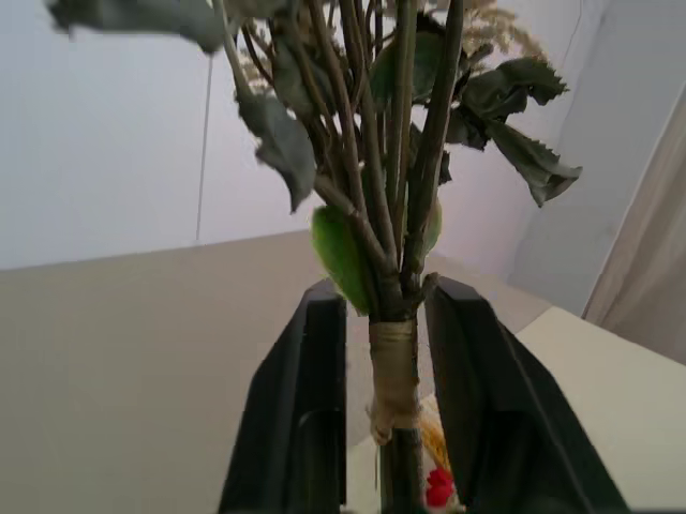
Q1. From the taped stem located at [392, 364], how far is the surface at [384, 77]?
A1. 2.5 inches

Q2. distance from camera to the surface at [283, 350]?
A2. 3.0 inches

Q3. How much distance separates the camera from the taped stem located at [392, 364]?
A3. 3.9 inches

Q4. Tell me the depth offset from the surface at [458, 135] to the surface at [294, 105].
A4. -0.9 inches

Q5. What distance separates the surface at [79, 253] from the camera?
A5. 19.7 inches

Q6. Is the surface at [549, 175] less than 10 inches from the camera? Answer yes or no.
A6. yes

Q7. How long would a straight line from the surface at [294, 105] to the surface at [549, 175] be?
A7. 2.7 inches

